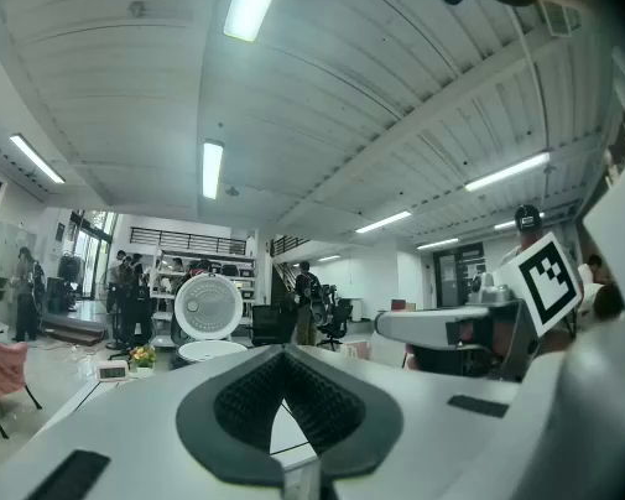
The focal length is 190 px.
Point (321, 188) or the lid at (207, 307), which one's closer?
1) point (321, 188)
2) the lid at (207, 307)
2
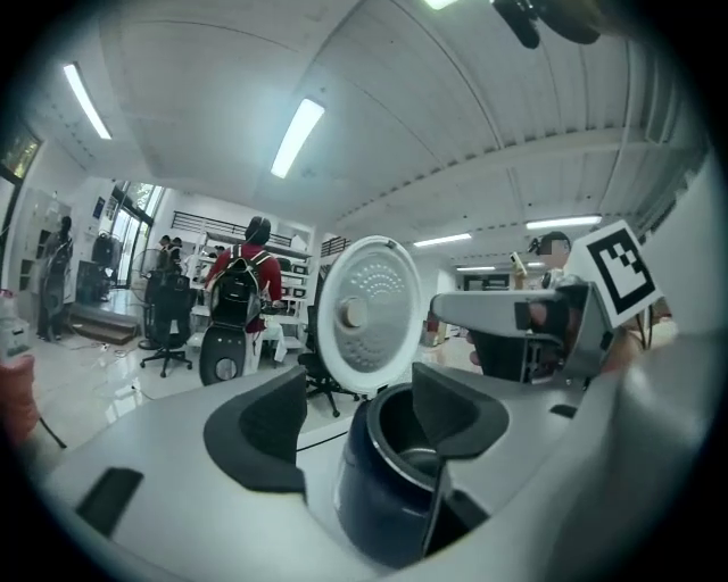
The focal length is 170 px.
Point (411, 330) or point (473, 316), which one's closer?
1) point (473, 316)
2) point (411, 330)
1
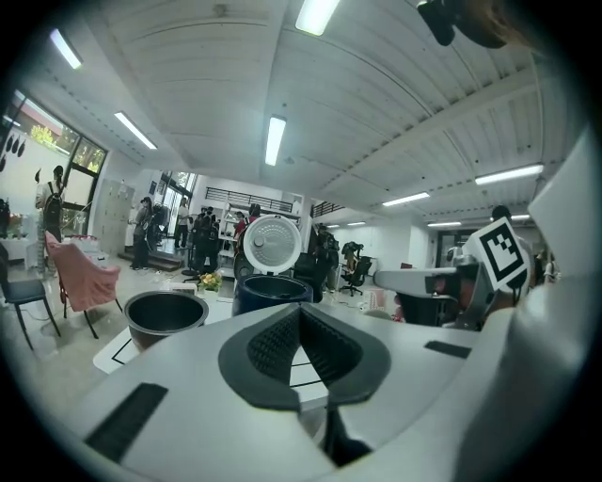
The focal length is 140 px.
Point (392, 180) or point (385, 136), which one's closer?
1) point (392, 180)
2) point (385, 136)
2
